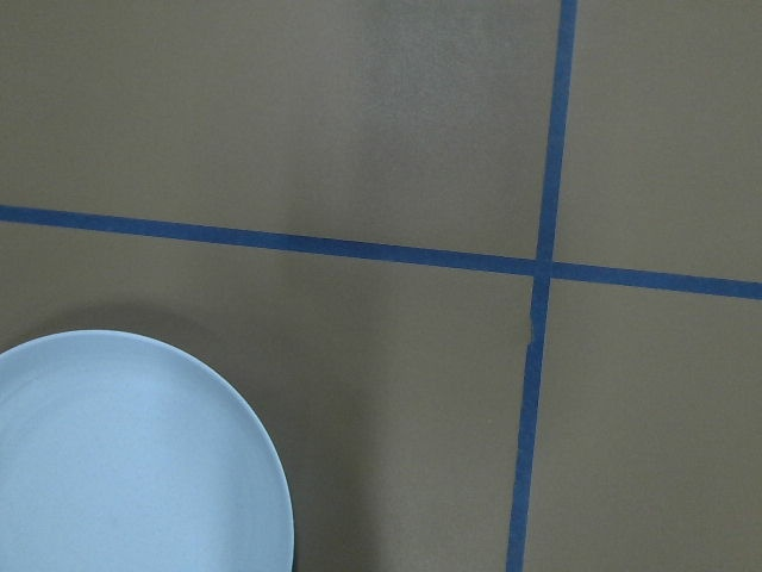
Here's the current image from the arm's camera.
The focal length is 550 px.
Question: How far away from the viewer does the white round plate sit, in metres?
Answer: Estimated at 0.331 metres.

